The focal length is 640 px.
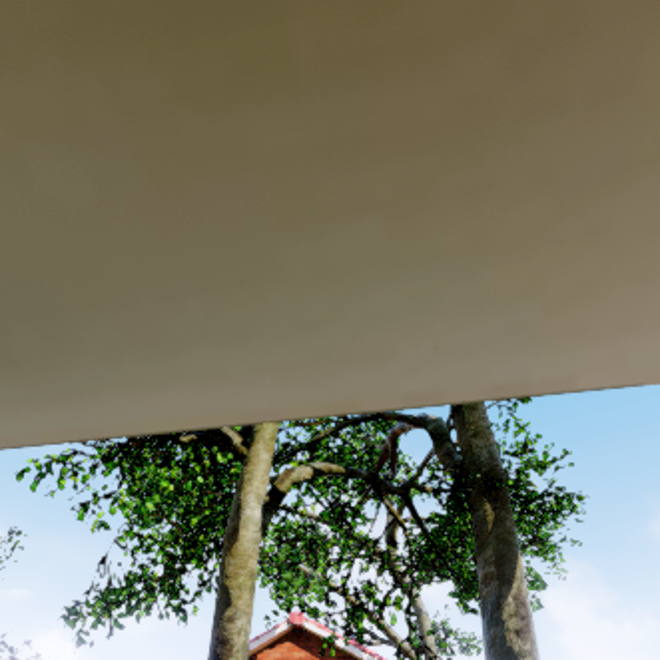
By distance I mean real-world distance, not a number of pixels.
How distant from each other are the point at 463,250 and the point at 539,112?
0.47 metres

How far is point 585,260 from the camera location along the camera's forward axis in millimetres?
2201

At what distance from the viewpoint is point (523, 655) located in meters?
9.79

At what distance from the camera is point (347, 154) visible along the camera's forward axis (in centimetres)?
189

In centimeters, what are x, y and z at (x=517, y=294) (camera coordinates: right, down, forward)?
(62, -11, 230)

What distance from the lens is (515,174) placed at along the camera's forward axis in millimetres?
1965

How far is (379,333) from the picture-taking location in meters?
2.42

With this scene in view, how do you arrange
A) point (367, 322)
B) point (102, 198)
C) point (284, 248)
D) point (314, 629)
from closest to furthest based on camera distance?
1. point (102, 198)
2. point (284, 248)
3. point (367, 322)
4. point (314, 629)

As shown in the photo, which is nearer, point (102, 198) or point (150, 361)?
point (102, 198)

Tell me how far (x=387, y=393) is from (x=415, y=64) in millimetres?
1327

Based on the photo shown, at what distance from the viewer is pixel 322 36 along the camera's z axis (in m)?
1.66

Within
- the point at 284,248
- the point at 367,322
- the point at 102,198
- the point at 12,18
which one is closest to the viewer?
the point at 12,18

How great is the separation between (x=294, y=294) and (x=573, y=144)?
0.95m

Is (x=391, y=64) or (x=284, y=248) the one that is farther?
(x=284, y=248)

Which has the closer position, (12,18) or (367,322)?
(12,18)

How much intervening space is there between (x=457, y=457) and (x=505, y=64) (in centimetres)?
1189

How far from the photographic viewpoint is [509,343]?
8.12ft

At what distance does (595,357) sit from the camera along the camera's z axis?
8.34ft

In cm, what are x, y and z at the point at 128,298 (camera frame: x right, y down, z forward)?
(-73, -11, 225)

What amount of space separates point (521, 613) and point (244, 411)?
9.22 metres

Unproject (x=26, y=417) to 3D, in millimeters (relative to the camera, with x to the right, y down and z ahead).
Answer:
(-1389, 403, 2744)

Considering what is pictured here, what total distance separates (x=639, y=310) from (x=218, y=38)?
166 cm

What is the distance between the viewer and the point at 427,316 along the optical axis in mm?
2358
